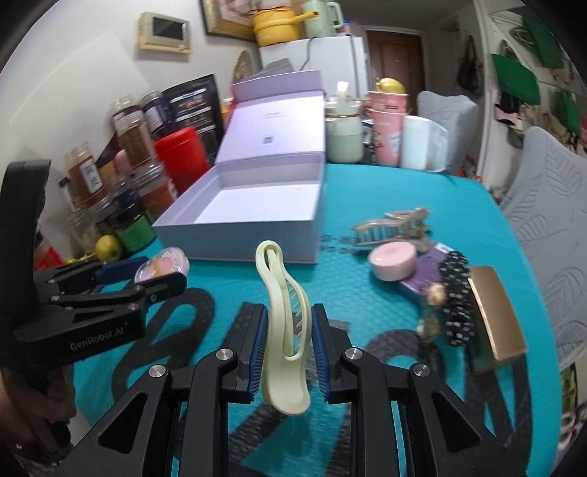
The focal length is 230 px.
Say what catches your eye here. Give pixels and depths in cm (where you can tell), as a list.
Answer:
- pale yellow hair clip (284, 326): 10.9 cm
- gold case (495, 312)
- tabletop (403, 191): 34.7 cm

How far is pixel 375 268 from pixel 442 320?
0.087 meters

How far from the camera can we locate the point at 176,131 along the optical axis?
1.323ft

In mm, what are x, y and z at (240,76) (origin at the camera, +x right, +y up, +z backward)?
(-170, 610, -606)

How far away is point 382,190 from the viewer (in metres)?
0.356

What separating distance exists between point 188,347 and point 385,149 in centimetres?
50.8

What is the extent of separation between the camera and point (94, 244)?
33.8cm

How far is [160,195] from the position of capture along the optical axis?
0.357 metres

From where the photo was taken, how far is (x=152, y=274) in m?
0.173

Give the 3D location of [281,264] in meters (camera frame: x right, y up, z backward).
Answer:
(-0.005, -0.010, -0.154)

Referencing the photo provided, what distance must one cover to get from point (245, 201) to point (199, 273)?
0.565ft

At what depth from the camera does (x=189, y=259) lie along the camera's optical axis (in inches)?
11.63

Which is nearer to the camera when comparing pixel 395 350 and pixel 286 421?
pixel 286 421

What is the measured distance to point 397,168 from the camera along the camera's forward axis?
40.9 cm

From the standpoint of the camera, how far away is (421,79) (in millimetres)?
2369

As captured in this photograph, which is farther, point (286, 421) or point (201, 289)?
point (201, 289)

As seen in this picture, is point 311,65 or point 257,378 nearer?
point 257,378

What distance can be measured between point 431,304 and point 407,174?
0.328m
